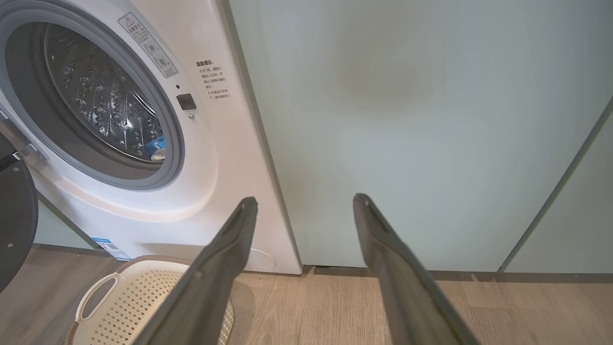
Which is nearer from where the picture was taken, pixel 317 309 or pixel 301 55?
pixel 301 55

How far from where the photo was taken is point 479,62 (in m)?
0.23

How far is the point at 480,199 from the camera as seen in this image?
0.35 m

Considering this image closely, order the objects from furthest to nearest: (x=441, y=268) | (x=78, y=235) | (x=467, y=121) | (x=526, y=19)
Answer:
(x=78, y=235)
(x=441, y=268)
(x=467, y=121)
(x=526, y=19)

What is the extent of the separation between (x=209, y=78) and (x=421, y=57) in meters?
0.24

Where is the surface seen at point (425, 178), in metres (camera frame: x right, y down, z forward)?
(0.174, 0.013, 0.335)

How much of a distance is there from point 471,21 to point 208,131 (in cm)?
33.9

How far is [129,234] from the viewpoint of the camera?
56.7 cm

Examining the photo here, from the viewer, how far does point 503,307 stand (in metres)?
0.47

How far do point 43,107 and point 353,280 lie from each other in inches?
28.95

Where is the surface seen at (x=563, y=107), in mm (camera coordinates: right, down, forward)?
(293, -71, 249)

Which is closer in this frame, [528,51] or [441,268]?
[528,51]

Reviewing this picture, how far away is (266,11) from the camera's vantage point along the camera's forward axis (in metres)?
0.23

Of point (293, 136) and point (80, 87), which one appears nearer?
point (293, 136)

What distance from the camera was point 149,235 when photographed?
0.55m

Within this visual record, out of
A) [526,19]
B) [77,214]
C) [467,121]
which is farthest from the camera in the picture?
[77,214]

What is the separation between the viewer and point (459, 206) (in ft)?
1.18

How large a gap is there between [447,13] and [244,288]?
652 millimetres

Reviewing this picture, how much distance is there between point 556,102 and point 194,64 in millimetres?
415

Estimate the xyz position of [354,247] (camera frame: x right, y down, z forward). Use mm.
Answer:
(98, 152, 463)

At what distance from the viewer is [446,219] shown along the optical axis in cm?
38.2

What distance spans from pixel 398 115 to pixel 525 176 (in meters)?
0.21

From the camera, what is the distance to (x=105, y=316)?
0.49 metres
